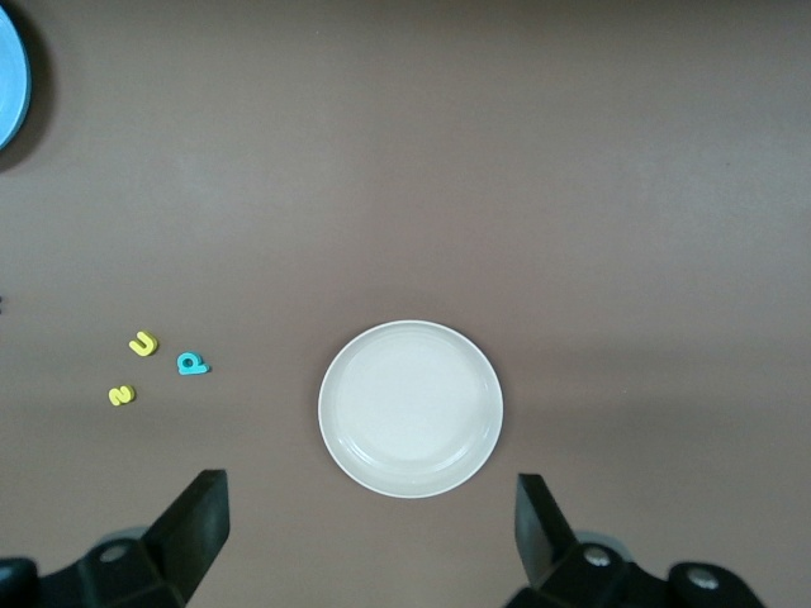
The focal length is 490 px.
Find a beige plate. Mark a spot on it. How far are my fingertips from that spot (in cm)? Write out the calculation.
Where the fingertips would meet: at (376, 484), depth ~ 16.4 cm
Beige plate: at (409, 408), depth ~ 54.3 cm
Forward = object depth - fingertip depth = 54.3 - 16.4 = 37.9 cm
Right of the fingertips ~ 1.2 cm
Down from the fingertips ~ 5.4 cm
Distance = sqrt(forward**2 + right**2 + down**2) = sqrt(37.9**2 + 1.2**2 + 5.4**2) = 38.3 cm
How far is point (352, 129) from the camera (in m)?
0.514
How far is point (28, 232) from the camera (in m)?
0.535
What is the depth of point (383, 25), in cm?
50.2
